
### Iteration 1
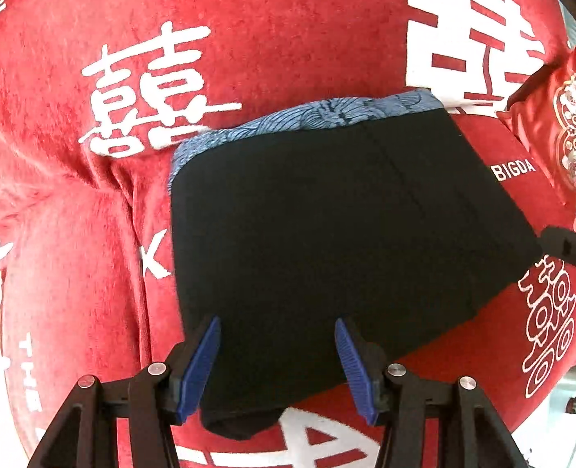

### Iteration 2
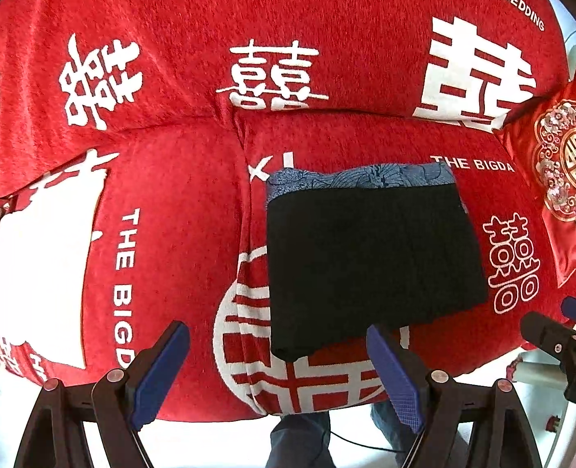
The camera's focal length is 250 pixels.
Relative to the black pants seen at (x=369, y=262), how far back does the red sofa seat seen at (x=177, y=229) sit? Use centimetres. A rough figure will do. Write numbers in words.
ten centimetres
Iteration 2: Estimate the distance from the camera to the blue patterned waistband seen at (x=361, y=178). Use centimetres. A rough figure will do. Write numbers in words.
twenty-nine centimetres
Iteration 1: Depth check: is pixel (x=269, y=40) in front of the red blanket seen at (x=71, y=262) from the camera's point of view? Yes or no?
yes
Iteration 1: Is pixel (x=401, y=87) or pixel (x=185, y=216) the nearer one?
pixel (x=185, y=216)
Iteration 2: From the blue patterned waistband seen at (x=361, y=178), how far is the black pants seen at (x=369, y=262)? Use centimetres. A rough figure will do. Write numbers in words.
ten centimetres
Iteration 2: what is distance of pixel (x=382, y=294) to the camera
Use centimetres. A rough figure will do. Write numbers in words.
twenty-four centimetres
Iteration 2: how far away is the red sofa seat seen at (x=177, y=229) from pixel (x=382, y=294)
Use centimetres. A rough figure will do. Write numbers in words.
twenty-nine centimetres
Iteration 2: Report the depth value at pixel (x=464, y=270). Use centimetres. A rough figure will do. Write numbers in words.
twenty-five centimetres
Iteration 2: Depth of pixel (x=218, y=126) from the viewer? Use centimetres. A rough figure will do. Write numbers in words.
forty-four centimetres
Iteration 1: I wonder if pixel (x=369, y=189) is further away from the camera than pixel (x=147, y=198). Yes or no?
no
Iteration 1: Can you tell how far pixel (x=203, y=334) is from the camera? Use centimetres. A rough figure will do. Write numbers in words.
nine centimetres
